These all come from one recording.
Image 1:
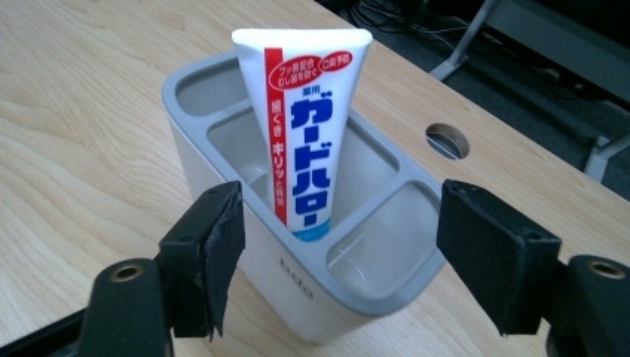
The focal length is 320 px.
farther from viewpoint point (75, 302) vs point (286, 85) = point (75, 302)
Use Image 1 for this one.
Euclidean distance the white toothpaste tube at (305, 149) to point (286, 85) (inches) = 1.2
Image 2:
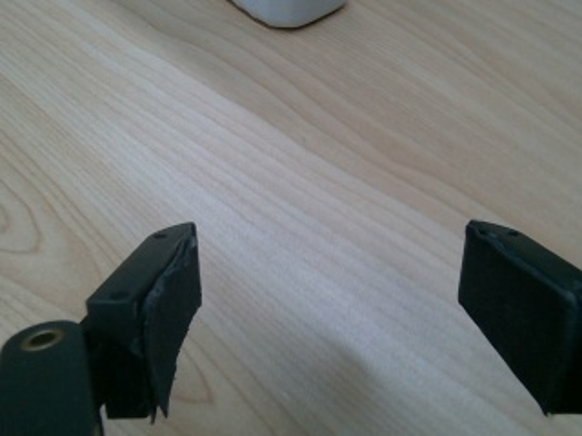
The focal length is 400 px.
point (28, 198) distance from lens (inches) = 5.6
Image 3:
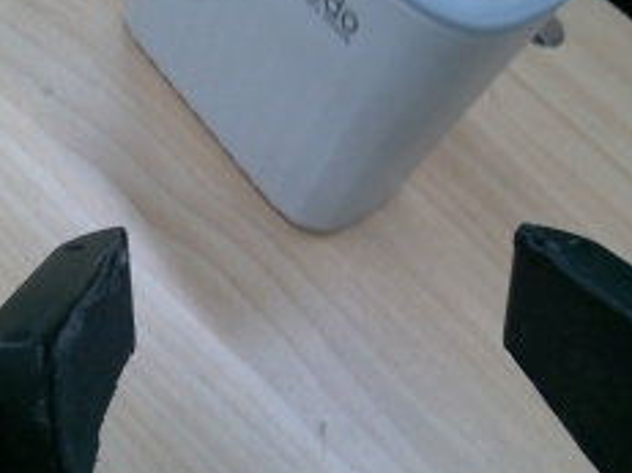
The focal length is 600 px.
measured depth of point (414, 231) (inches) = 10.3
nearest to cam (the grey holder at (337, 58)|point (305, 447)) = grey holder at (337, 58)
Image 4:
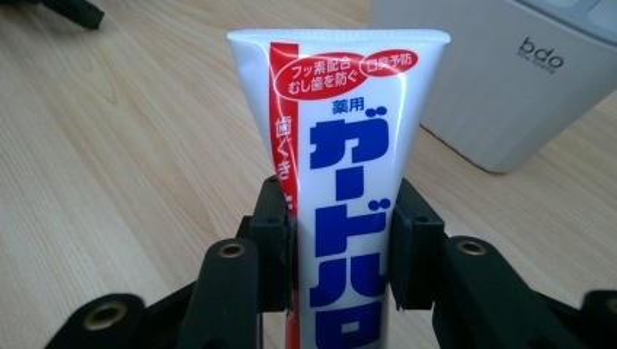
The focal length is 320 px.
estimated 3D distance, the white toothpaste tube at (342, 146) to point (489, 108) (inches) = 6.2
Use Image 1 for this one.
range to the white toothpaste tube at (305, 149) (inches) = 5.7
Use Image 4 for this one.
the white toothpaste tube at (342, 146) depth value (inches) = 2.9
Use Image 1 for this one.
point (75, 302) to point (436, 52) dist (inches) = 73.0
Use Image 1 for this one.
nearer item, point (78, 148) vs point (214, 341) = point (214, 341)
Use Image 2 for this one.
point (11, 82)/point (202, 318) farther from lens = point (11, 82)
